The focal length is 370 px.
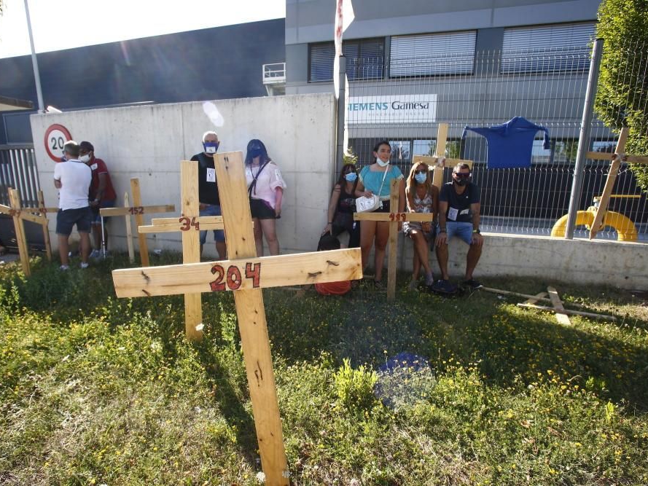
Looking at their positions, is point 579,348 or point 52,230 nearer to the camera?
point 579,348

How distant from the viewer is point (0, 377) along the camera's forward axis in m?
2.69

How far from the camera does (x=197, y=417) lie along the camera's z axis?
2.46 meters

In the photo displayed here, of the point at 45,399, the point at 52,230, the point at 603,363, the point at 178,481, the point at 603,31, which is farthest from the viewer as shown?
the point at 52,230

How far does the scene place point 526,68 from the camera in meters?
9.63

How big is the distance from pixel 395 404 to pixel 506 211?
16.5 ft

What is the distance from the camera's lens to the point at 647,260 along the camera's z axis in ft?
16.3

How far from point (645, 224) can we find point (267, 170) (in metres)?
5.67

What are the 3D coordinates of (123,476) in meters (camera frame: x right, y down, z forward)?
(-1.13, 1.32, 2.02)

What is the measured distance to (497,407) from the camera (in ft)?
8.48

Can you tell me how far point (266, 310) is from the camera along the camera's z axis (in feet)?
13.0

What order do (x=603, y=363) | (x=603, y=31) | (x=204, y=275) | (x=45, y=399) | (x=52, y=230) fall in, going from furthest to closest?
(x=52, y=230) > (x=603, y=31) > (x=603, y=363) > (x=45, y=399) > (x=204, y=275)

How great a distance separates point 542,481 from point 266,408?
1.57 meters

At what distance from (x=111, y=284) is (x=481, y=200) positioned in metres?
6.61

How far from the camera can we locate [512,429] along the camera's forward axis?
2410 mm

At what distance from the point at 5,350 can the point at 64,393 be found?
33.7 inches

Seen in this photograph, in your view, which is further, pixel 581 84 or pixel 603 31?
pixel 581 84

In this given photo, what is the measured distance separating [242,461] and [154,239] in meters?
5.11

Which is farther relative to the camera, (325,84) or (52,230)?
(325,84)

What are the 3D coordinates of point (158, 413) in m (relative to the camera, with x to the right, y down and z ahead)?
(-1.14, 1.17, 2.48)

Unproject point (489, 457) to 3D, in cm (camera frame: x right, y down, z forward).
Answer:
(97, 126, 220)

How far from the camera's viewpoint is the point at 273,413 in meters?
1.85

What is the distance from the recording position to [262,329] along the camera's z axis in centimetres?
177
